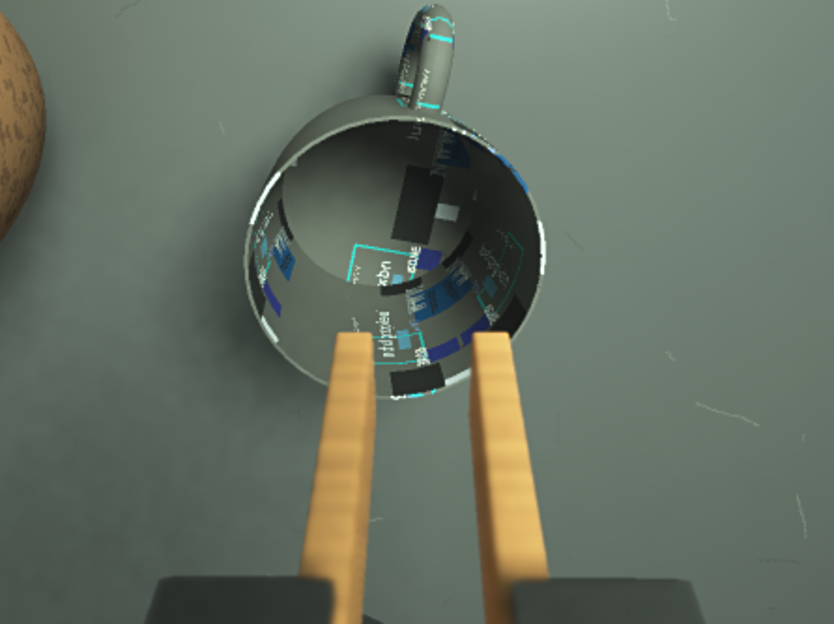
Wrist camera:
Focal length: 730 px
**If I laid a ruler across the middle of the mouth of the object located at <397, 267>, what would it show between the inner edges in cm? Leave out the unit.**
8.8

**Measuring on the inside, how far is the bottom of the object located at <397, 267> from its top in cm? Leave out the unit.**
8.2

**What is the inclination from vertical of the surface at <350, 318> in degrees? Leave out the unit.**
4

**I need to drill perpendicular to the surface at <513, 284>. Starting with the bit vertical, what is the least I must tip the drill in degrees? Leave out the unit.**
89

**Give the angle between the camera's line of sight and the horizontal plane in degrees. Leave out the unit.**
65

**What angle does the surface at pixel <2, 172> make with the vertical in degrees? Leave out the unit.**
2

